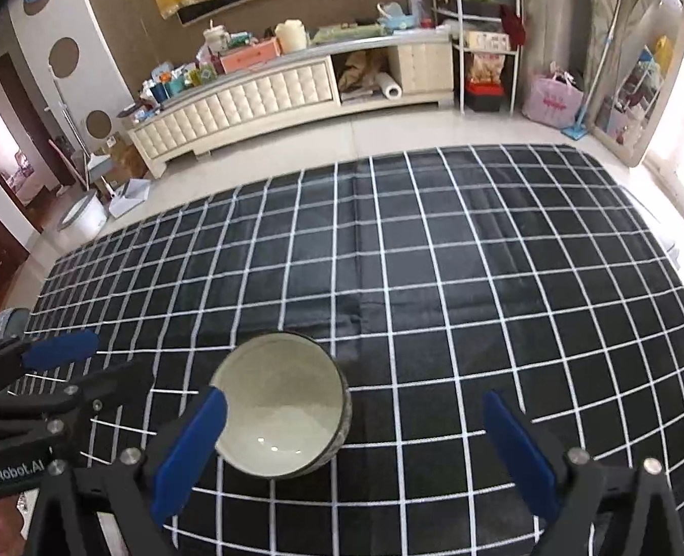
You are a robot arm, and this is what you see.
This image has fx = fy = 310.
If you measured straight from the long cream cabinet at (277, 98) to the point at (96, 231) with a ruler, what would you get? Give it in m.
1.195 m
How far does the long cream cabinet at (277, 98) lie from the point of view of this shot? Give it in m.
1.271 m
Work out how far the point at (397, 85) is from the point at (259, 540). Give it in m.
1.585 m
